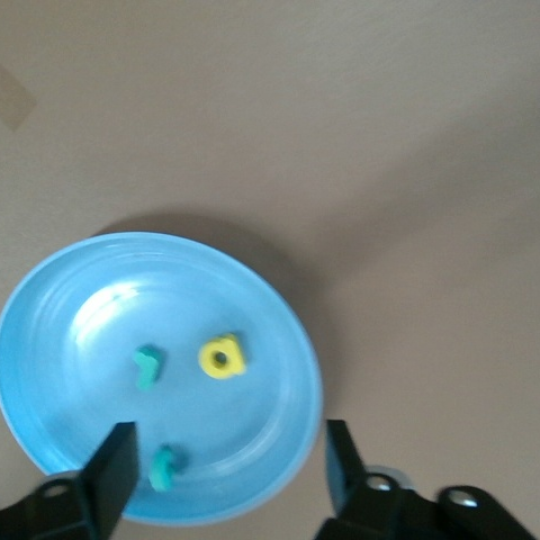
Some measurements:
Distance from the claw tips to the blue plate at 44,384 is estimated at 6.5 in.
